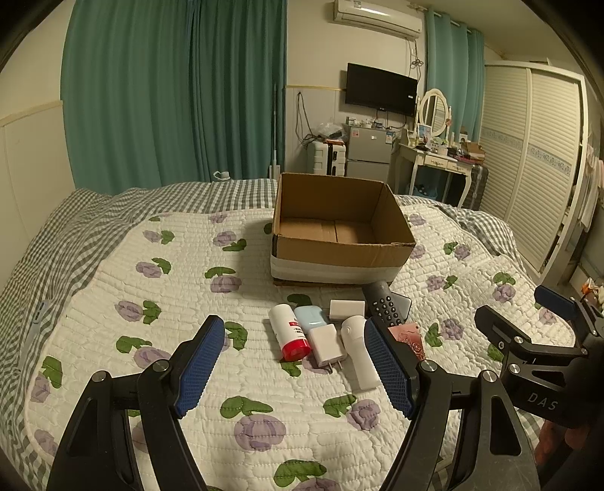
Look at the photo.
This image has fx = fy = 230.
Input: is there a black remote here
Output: Yes.
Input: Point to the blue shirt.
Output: No blue shirt in this image.
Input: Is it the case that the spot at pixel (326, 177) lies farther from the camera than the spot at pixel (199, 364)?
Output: Yes.
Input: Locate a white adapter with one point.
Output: (347, 309)
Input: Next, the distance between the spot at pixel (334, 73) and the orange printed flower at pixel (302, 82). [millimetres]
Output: Not in frame.
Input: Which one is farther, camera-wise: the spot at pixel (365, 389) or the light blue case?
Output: light blue case
